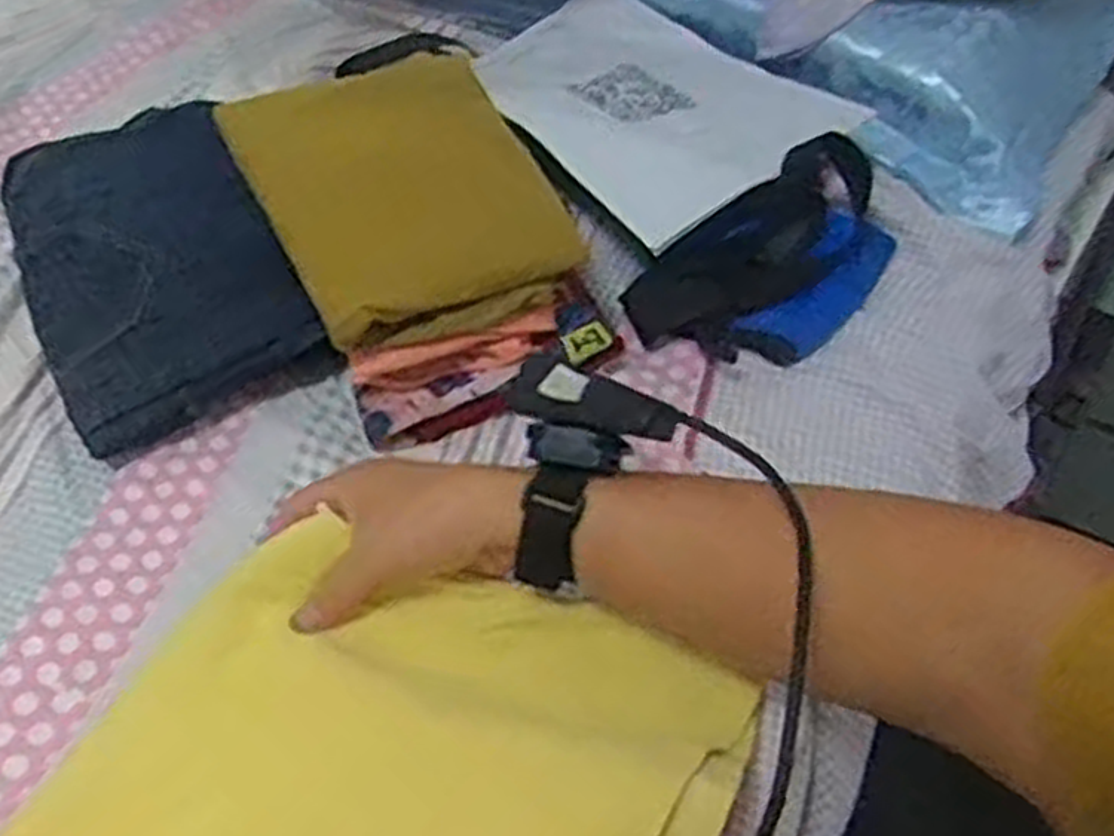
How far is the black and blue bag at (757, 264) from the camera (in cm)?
69.3
